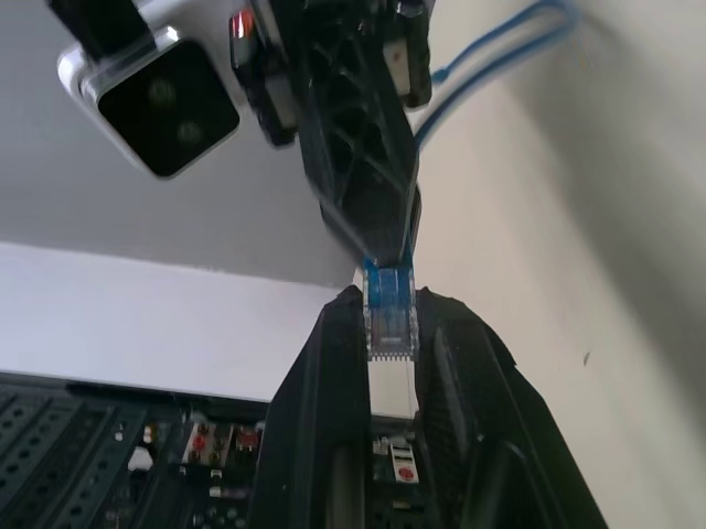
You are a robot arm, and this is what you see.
Which is at a greater distance from the camera, the spot at column 258, row 69 or the spot at column 160, row 395?
the spot at column 160, row 395

Depth ordering question: the spot at column 383, row 303 in front of the spot at column 351, row 373 relative to the camera? Write 1 for yes and 0 for no.
0

What's the camera depth reading for the spot at column 685, row 492? Round it.
approx. 13 cm

